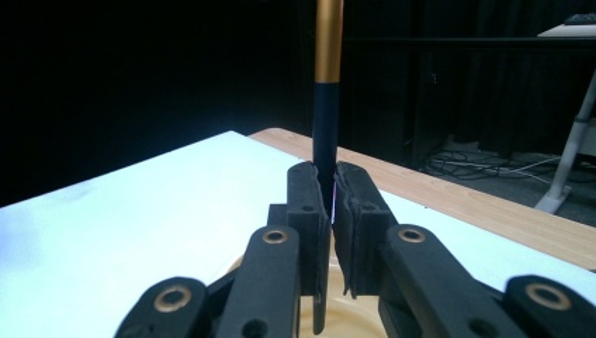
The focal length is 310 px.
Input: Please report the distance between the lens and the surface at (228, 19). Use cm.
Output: 98.4 centimetres.
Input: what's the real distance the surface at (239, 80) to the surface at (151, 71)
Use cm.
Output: 33.1 centimetres.
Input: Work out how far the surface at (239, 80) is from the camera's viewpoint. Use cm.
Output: 108.4 centimetres.
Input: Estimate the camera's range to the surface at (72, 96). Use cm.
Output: 68.8 centimetres.
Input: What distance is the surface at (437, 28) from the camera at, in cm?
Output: 138.1 centimetres.
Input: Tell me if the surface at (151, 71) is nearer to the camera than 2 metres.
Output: Yes.
